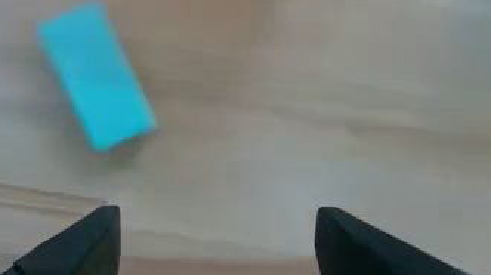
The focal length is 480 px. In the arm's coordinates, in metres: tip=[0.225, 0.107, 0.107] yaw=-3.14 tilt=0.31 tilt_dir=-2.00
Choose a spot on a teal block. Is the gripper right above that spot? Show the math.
Teal block: pixel (93, 76)
Where the gripper would land: (170, 172)
Error right in the image ≈ -0.035 m
Error up in the image ≈ 0.044 m
Image right, in the arm's axes = (cos(yaw), sin(yaw)) = (cos(-3.14), sin(-3.14)) = (-1.000, -0.002)
Image up, in the arm's axes = (-sin(yaw), cos(yaw)) = (0.002, -1.000)
Move = error right × image right + error up × image up = -0.035 × (-1.000, -0.002) + 0.044 × (0.002, -1.000) = (0.035, -0.044) m
Goal = tip + move = (0.225, 0.107) + (0.035, -0.044) = (0.260, 0.063) m
Distance to move = √(0.035² + (-0.044)²) = 0.056 m
Lined up (within 0.02 m)? 0.056 ≥ 0.02, so no
